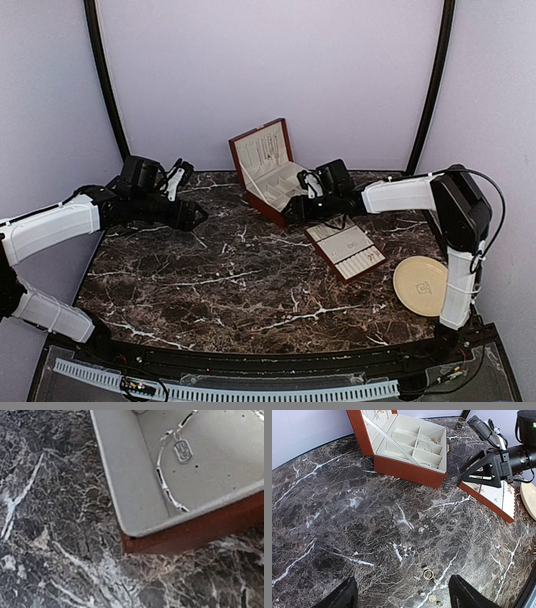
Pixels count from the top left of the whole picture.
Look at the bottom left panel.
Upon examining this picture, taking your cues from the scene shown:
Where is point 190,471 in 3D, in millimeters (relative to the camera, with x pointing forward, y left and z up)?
(169, -31, 19)

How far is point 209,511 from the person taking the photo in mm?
111

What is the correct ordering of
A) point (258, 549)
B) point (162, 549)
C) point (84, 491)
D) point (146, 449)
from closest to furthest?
1. point (162, 549)
2. point (258, 549)
3. point (146, 449)
4. point (84, 491)

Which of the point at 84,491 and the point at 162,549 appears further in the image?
the point at 84,491

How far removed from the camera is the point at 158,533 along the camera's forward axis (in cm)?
11.8

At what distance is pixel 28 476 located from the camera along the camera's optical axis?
0.749 feet

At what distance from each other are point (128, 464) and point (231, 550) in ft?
0.223

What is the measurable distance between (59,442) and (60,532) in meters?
0.062

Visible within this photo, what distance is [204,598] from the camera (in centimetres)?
16.3

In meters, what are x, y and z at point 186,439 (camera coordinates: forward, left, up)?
(0.172, -0.029, 0.037)

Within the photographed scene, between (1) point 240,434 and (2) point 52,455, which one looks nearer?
(1) point 240,434

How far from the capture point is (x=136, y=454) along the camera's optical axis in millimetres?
161

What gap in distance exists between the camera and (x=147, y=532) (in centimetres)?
11.8

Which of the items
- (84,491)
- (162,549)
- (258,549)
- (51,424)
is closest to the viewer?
(162,549)

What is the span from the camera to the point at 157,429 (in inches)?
7.10

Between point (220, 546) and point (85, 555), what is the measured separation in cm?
8.1

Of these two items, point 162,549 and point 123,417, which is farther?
point 123,417

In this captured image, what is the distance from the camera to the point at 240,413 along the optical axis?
0.161 m

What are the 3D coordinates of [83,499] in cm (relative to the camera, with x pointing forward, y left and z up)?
(20.4, 3.0, 0.6)

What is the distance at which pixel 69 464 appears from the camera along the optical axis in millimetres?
213

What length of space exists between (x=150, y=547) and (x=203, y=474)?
0.210 ft

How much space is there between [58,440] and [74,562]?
84 mm
